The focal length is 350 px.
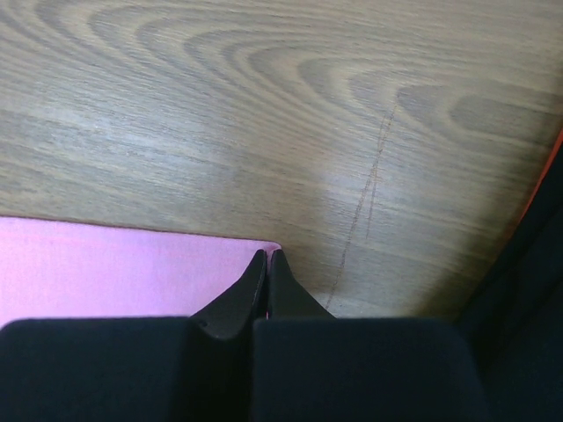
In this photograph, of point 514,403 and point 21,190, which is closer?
point 514,403

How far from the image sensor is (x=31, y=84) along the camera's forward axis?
0.143 metres

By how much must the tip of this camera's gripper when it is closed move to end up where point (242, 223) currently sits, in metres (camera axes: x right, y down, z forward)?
(-0.013, -0.015, 0.002)

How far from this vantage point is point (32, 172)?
0.488 ft

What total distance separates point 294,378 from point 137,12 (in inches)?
6.07

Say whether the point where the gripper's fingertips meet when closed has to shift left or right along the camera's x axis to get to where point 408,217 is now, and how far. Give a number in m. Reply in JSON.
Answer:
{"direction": "right", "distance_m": 0.059}

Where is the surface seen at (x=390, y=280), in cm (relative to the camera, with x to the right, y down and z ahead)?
(4.8, 3.0, 15.5)

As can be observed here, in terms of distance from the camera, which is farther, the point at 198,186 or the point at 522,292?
the point at 198,186

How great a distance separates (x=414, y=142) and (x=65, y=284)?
0.542 ft

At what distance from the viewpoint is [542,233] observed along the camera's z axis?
0.120 m

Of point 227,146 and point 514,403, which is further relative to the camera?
point 227,146

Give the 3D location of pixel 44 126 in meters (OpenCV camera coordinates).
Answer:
(-0.101, -0.037, 0.145)

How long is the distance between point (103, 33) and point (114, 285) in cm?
10.6

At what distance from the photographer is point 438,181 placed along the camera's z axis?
147 millimetres

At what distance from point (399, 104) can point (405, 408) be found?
133 millimetres

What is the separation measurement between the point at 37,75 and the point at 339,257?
0.486ft

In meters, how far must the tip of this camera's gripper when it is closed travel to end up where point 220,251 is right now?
0.023

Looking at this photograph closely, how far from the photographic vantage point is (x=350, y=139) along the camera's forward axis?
0.473 ft

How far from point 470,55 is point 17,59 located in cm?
18.4

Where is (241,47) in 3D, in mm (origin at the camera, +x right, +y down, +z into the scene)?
(-17, -67, 139)

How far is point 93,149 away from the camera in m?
0.147

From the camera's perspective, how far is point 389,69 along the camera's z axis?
5.48 inches

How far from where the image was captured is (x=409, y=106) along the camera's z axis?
142mm

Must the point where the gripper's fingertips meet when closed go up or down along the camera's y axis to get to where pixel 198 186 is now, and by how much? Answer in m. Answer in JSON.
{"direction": "up", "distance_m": 0.031}

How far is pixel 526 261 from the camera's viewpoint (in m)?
0.121
